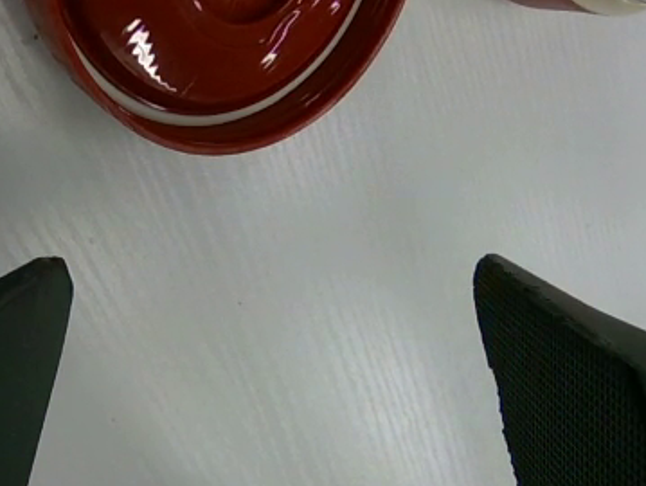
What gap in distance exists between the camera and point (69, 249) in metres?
0.193

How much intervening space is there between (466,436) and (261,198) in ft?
0.528

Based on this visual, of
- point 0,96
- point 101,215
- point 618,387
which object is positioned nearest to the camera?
point 618,387

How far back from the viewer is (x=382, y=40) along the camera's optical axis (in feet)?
0.682

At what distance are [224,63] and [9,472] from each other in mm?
113

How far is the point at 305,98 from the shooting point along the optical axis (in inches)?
8.06

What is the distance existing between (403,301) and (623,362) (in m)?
0.182

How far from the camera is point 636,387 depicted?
0.087m

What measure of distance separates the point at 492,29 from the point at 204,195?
0.126m

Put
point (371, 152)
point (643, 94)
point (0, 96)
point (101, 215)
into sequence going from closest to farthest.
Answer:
point (0, 96) < point (101, 215) < point (371, 152) < point (643, 94)

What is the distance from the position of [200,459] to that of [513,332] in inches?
5.81

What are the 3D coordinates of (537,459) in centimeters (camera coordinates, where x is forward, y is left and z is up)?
(12.1, -3.5, -3.5)

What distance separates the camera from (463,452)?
0.324 meters

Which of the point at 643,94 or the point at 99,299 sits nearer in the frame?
the point at 99,299

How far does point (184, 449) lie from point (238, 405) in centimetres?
2.3

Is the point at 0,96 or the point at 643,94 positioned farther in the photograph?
the point at 643,94

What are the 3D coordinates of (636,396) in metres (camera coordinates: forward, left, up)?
(0.087, -0.036, -0.018)

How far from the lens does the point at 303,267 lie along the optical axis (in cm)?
24.2

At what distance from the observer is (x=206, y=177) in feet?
0.691

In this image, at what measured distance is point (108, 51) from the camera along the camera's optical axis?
160 mm

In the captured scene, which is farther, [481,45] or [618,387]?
[481,45]

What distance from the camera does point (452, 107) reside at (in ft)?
0.848

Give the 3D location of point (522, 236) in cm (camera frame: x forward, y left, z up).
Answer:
(30.3, -8.3, 0.3)
